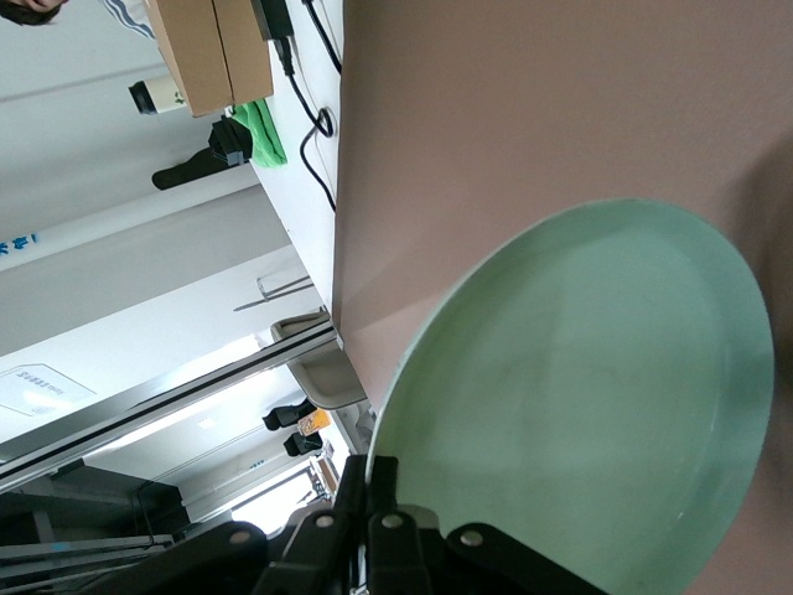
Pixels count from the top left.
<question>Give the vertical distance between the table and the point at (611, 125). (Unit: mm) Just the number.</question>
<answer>0</answer>
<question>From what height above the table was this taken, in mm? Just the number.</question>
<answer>185</answer>
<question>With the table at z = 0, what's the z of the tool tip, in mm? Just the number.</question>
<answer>170</answer>
